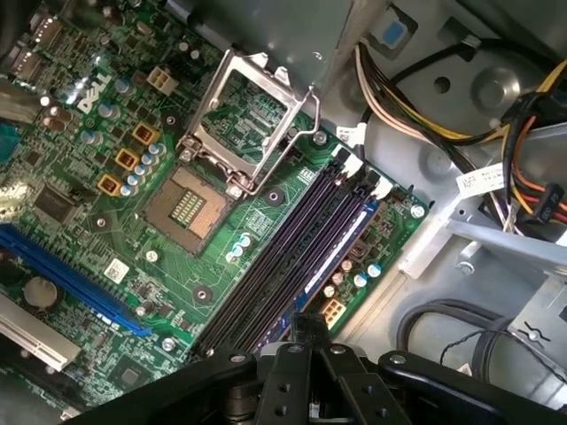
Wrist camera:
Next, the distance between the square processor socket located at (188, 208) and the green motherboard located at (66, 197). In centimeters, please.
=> 7.5 cm
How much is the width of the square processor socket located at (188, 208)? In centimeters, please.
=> 4.0 cm
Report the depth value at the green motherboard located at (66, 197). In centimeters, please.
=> 21.0 cm
